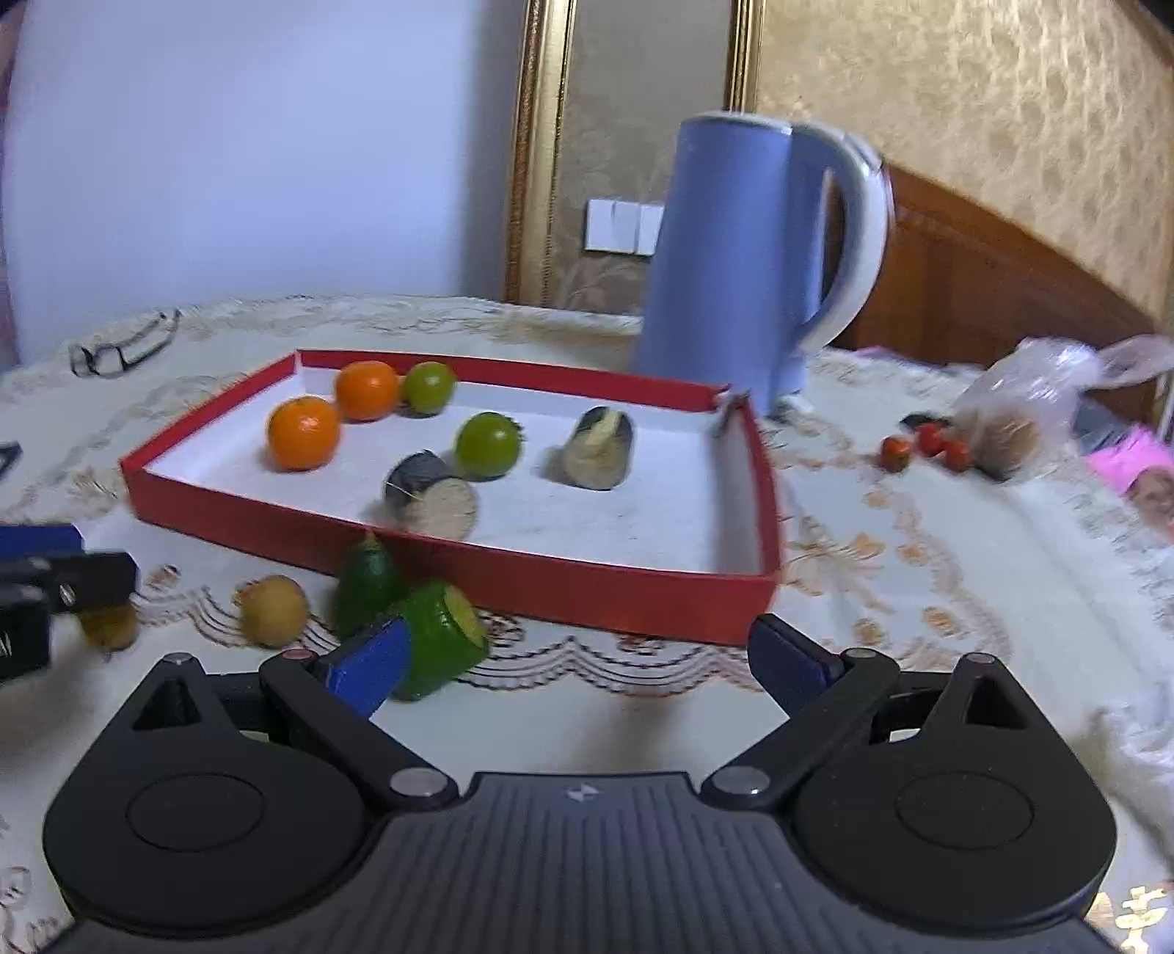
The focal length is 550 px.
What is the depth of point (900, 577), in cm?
24.4
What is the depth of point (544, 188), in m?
0.792
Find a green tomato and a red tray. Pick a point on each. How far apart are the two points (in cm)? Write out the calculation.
Green tomato: pixel (491, 439), depth ≈ 27.6 cm
Red tray: pixel (674, 555), depth ≈ 24.7 cm
Offset across the image ≈ 10.4 cm
Depth offset = 27.6 - 24.7 = 2.9 cm
Distance = √(offset across the image² + depth offset²) = √(10.4² + 2.9²) = 10.8 cm
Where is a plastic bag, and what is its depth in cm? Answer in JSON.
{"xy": [1012, 419], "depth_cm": 32.0}
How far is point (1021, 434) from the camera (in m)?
0.324
